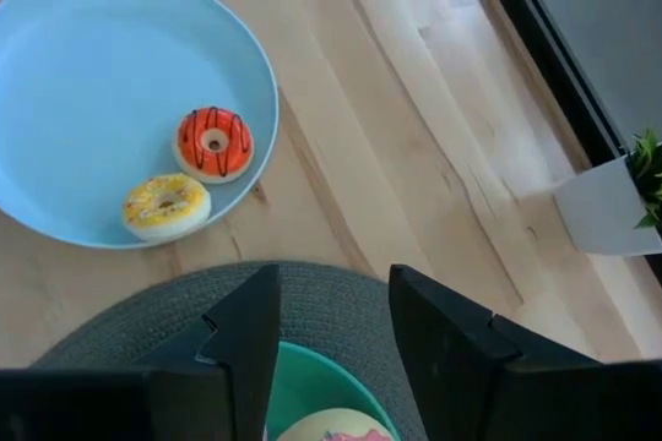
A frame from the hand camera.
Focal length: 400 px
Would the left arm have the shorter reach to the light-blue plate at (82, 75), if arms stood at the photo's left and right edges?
yes

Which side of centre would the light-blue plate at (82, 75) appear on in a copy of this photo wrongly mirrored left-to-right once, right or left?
right

